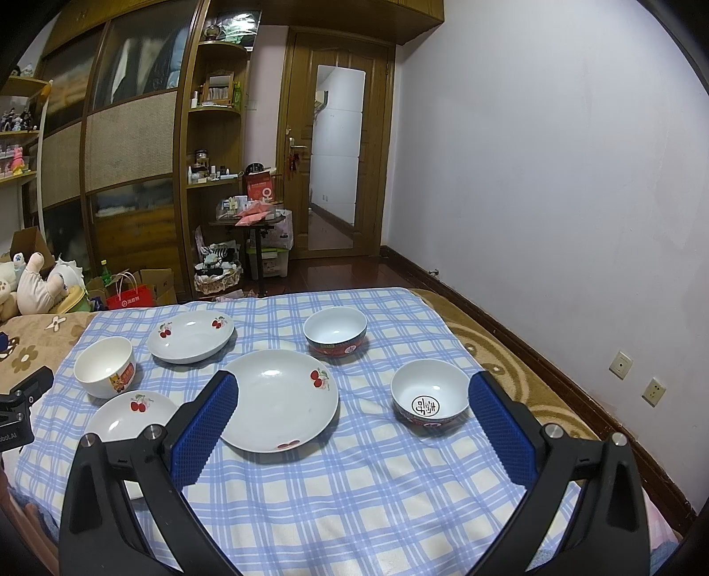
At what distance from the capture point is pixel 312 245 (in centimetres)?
227.5

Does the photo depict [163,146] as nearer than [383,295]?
No

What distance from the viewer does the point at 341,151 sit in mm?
2012

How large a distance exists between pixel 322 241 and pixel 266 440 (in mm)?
2100

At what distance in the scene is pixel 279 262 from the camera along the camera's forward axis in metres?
1.792

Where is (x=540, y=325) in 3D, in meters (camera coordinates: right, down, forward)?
(0.862, 0.146, 1.043)

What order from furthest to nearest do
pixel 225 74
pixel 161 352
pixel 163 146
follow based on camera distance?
pixel 225 74
pixel 163 146
pixel 161 352

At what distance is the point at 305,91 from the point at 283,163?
61.6 cm

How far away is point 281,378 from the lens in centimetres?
40.5

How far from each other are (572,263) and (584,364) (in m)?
0.426

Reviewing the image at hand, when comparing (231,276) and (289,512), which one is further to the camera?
(231,276)

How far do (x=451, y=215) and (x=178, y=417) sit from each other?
1.734 metres

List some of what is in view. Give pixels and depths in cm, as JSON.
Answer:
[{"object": "symbol bowl", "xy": [430, 396], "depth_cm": 37.7}, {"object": "blue checked cloth", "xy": [354, 496], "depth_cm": 24.2}]

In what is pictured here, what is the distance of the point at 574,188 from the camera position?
785mm

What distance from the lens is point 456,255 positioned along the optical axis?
158.9 centimetres

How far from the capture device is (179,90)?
92.2 centimetres

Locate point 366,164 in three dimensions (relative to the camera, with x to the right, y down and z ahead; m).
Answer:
(0.104, -1.068, 2.074)

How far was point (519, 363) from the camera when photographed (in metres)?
0.477
